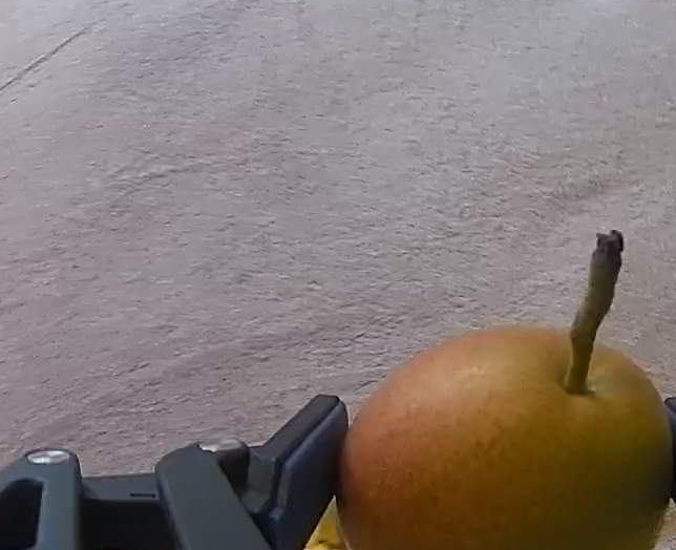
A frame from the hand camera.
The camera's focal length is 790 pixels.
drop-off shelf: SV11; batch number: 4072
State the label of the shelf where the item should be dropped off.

The drop-off shelf is SV11.

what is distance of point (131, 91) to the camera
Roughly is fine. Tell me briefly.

Close to 16 inches.

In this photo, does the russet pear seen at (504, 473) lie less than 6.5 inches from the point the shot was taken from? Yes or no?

Yes.

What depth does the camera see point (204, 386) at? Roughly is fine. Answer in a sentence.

It's about 11 inches away.

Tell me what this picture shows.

A dark gripper has its jaws around an orange-brown pear with an upright stem, above a soft pinkish-grey fabric surface.

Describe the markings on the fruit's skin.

The skin is covered in fine little speckles.

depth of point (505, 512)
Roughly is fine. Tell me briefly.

Maybe 4 inches.

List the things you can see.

A pear with a stem, a dark gripper, a soft pinkish-grey fabric surface, and a bit of something yellow under the pear.

